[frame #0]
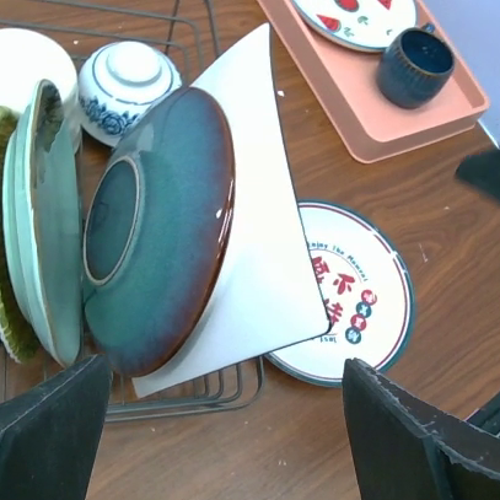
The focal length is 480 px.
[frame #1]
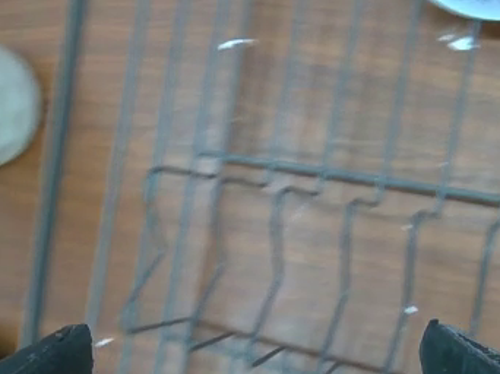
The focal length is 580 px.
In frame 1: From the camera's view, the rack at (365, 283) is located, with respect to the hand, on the right.
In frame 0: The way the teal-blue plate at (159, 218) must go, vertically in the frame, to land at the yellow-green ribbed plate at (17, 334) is down.
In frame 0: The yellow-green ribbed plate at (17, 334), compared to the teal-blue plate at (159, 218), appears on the left side in the image.
